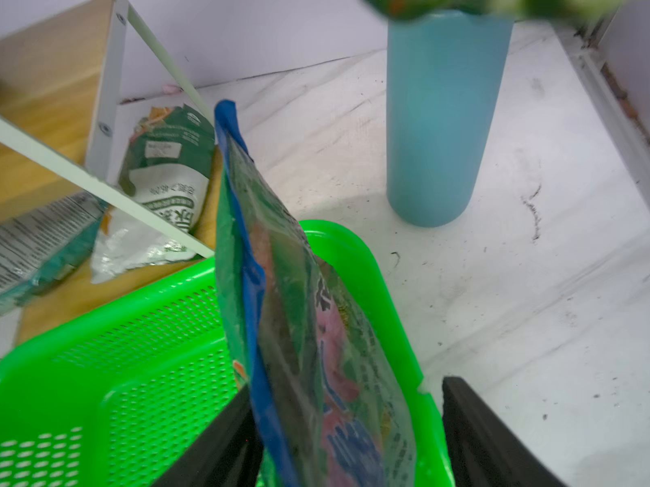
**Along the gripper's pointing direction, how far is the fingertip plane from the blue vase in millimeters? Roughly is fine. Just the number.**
117

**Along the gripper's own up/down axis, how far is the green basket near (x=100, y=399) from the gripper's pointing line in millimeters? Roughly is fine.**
down by 196

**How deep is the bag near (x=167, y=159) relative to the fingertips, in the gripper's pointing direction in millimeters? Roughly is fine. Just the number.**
267

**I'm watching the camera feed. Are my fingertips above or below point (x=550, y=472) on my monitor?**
above

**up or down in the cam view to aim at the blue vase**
up

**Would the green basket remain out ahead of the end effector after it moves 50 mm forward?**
yes

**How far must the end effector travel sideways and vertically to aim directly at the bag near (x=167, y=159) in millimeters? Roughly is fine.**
left by 222; up by 20

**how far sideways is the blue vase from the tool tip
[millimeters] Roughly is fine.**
right by 53

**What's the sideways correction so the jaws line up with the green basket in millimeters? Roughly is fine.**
left by 279

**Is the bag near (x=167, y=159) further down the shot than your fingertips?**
no

